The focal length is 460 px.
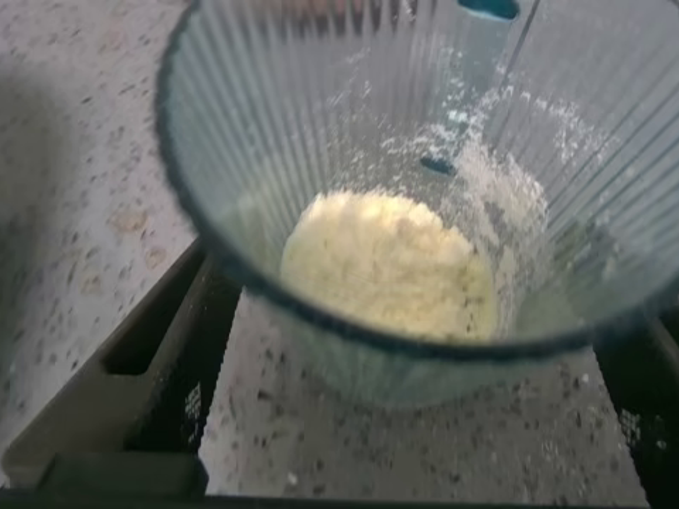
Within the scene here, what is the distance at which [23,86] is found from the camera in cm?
21.0

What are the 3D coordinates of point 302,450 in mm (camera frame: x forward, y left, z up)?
(143, 11, -61)

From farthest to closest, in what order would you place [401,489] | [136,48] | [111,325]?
[136,48], [111,325], [401,489]

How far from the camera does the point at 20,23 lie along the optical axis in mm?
228

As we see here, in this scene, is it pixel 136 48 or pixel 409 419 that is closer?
pixel 409 419

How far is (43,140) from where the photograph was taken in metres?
0.197

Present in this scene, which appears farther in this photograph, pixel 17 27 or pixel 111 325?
pixel 17 27

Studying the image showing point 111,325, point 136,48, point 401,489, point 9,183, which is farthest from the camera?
point 136,48

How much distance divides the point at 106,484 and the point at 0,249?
0.150 m

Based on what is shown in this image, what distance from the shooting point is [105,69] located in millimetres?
214

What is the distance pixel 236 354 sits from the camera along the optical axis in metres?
0.157

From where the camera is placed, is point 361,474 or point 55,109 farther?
point 55,109

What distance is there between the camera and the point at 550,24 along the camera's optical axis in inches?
3.93

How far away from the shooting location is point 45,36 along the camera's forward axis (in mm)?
224

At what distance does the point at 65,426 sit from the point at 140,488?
0.057 feet

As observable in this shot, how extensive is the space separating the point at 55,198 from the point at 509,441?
18.8cm

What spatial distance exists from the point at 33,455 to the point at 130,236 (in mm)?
121

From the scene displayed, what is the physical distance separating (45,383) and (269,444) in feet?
0.250

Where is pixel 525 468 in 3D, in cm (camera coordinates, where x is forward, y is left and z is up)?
(13.9, -5.8, -6.7)

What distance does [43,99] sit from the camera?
0.207 meters

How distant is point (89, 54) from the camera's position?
219mm

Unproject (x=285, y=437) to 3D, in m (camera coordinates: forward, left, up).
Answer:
(0.145, 0.017, -0.058)
